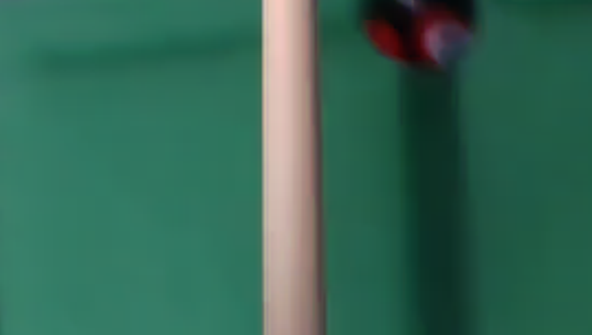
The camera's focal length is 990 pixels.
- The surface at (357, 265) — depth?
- 32.2 cm
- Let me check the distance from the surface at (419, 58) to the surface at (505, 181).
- 5.0 cm
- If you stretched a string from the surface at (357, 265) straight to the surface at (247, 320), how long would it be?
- 4.0 cm
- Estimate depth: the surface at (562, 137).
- 31.7 cm
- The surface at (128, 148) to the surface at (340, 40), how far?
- 7.3 cm
